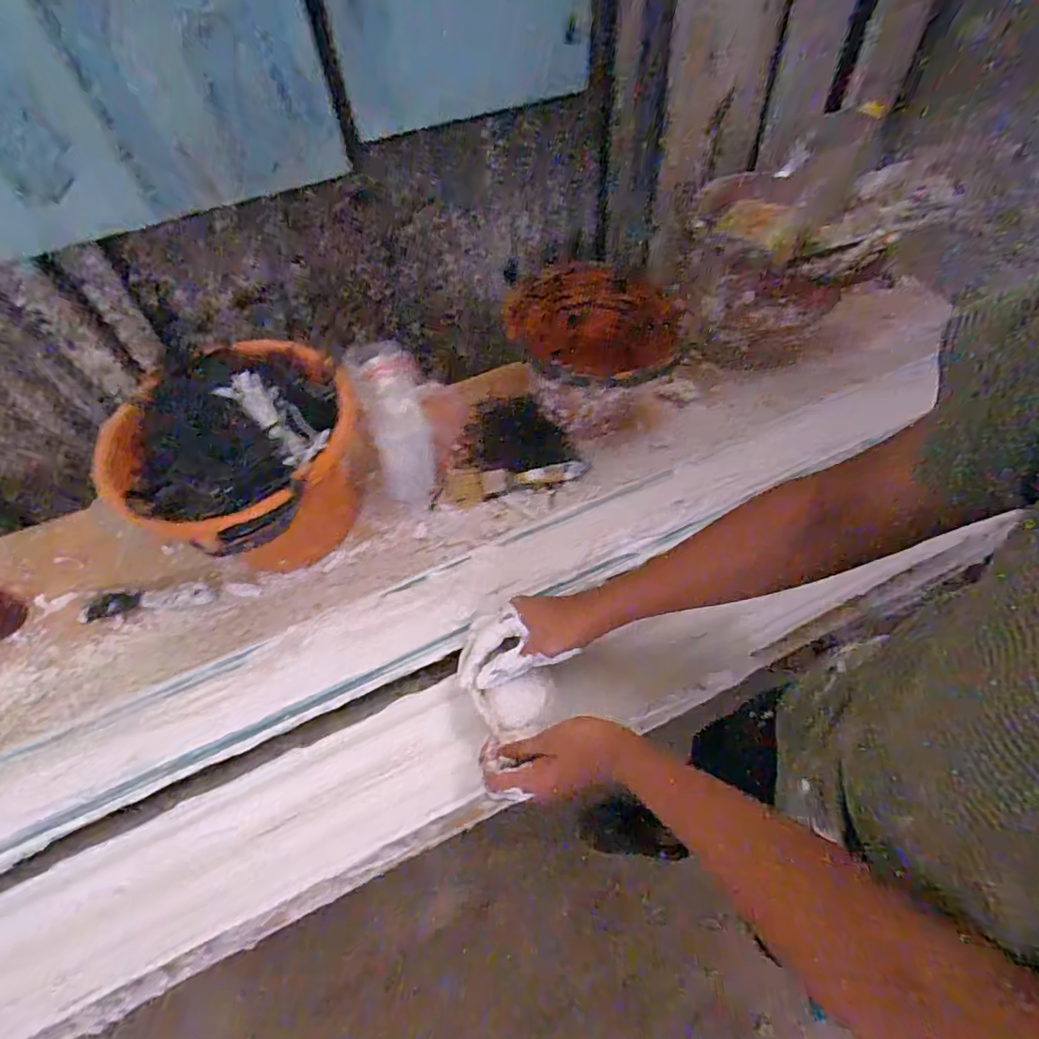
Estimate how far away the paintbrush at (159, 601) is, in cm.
67.6
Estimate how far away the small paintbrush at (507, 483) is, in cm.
76.5
